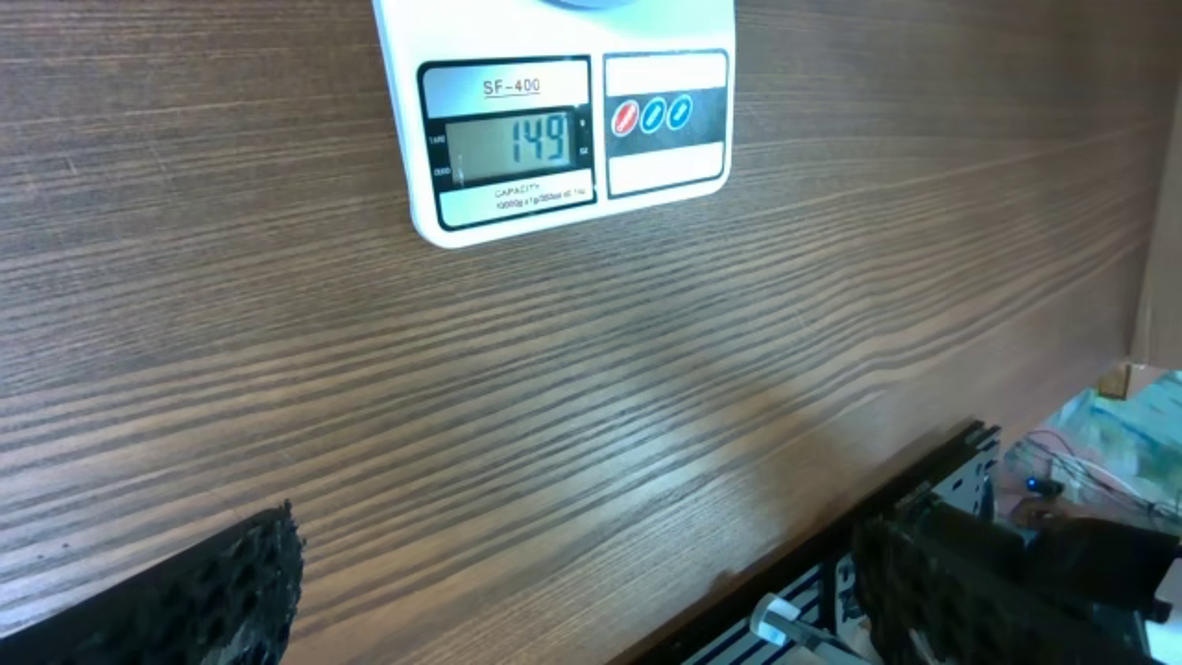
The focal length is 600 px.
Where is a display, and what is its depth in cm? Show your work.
Location: (503, 146)
Edges: (506, 116), (513, 171)
Size in the image = √((513 - 506)² + (171 - 116)²) = 55 px
Physical size ≈ 1.9 cm
Distance = focal length × physical size / size in the image = 600 × 1.9 / 55 = 20.7 cm
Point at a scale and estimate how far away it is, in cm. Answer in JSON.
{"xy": [564, 98], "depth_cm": 21.9}
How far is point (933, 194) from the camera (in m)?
0.414
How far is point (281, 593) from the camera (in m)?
0.090
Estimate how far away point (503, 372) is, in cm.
25.1
